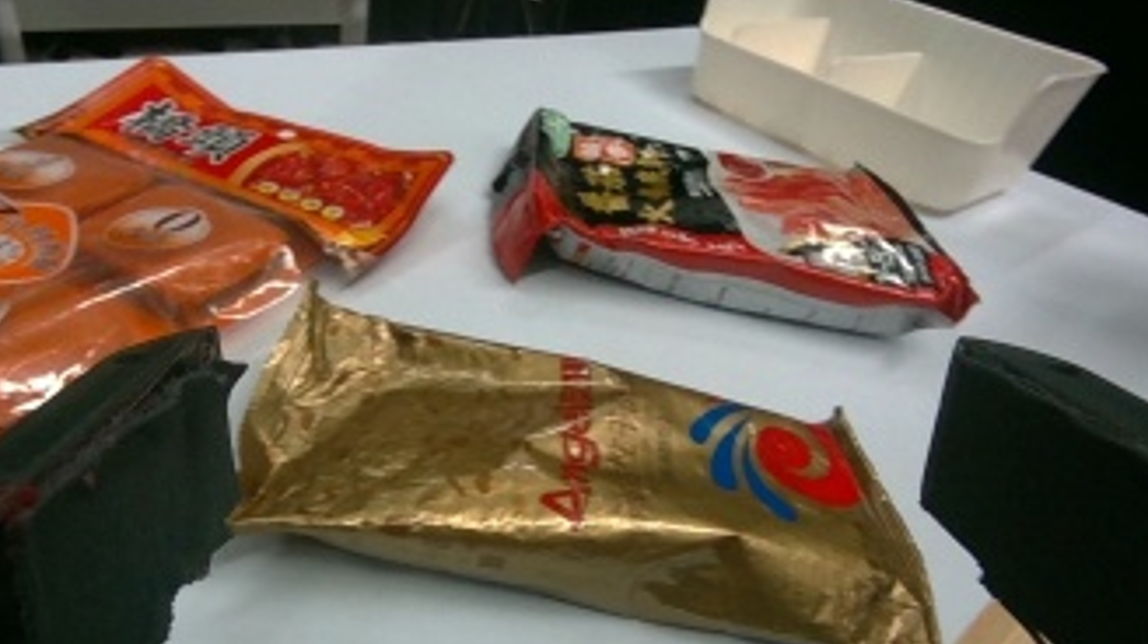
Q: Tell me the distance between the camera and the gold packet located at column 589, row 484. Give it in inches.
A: 7.8
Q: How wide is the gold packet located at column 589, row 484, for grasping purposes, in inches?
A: 2.7
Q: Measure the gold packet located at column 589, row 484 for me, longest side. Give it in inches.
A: 7.6
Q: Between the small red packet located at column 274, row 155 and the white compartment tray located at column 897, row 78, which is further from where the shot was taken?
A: white compartment tray
